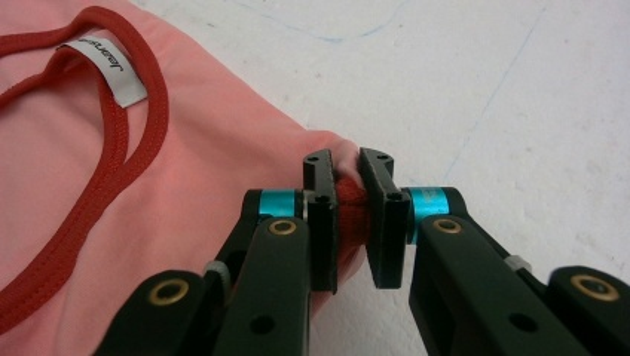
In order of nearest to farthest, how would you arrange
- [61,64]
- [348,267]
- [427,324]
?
[427,324] < [348,267] < [61,64]

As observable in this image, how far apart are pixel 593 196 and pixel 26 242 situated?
0.236 metres

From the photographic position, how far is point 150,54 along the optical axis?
0.516 ft

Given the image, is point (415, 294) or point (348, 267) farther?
point (348, 267)

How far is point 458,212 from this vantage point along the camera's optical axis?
0.085 meters

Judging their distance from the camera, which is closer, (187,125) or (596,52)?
(187,125)

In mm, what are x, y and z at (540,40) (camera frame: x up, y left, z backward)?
(77, -126, -178)

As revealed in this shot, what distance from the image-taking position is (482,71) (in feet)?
0.551

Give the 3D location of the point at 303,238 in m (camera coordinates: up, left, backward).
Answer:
(-0.013, 0.002, -0.071)

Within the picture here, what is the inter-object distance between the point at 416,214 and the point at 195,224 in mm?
80

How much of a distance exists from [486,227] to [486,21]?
13.0 centimetres

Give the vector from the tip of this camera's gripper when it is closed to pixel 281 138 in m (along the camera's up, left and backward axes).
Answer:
(0.025, 0.023, -0.026)

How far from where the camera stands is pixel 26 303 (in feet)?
0.385

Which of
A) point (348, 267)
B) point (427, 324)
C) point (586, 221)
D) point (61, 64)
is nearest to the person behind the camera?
point (427, 324)

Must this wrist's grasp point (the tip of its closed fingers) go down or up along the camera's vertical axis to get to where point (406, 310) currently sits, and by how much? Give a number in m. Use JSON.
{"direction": "down", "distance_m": 0.039}

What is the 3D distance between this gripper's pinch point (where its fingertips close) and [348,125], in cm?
5.5

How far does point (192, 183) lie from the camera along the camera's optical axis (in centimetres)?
13.4

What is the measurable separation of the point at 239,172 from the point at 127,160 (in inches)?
2.11

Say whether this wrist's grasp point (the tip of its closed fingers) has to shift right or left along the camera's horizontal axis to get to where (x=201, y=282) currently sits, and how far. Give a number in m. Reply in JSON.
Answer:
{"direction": "left", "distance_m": 0.030}

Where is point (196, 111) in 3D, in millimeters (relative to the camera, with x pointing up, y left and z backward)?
(31, 53, -147)

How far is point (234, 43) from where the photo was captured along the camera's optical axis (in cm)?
18.5

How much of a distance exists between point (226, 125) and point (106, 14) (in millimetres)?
91

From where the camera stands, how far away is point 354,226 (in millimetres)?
98

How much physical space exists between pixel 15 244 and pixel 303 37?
16.8cm

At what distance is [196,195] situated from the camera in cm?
13.0

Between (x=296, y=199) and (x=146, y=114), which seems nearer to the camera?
(x=296, y=199)

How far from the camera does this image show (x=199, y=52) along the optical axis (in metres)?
0.168
